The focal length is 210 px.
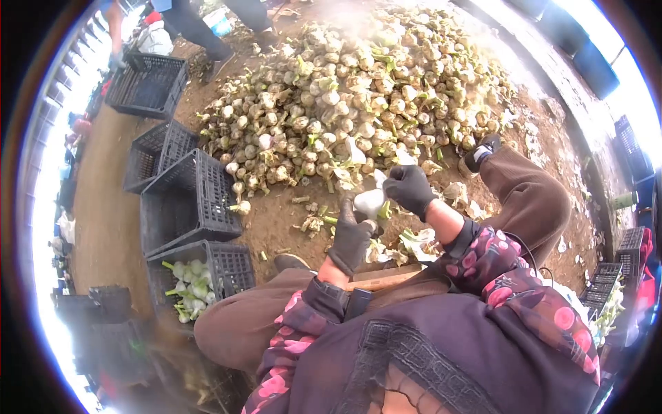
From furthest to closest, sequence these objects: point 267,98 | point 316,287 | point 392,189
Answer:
1. point 267,98
2. point 392,189
3. point 316,287

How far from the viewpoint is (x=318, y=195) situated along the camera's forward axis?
744mm

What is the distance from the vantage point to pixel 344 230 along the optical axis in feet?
1.177

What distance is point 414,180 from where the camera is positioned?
14.01 inches

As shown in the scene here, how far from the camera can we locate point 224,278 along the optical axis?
1.795 ft

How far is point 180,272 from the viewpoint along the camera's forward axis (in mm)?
706

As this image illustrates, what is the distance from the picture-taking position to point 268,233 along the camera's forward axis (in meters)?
0.748

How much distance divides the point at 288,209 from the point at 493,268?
664 millimetres

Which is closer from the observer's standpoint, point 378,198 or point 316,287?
point 316,287

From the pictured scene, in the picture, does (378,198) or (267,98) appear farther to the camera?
(267,98)

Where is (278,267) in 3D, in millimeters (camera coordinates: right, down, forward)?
(-233, 185, 697)

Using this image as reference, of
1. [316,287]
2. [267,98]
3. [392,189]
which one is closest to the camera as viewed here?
[316,287]

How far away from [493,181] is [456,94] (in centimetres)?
35.7

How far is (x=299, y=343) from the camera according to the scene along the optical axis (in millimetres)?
276

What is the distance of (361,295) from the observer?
0.337 metres

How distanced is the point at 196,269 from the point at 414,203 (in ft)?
2.774

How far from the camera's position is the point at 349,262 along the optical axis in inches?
13.71

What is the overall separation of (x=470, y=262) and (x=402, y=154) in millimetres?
443

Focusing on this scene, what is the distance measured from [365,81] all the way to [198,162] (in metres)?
0.623

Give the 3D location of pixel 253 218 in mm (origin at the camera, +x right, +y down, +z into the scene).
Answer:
(-353, 19, 756)

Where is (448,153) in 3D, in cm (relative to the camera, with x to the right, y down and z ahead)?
(37.9, -22.1, 69.6)

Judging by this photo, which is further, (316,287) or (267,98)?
(267,98)

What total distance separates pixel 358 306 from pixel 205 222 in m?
0.518
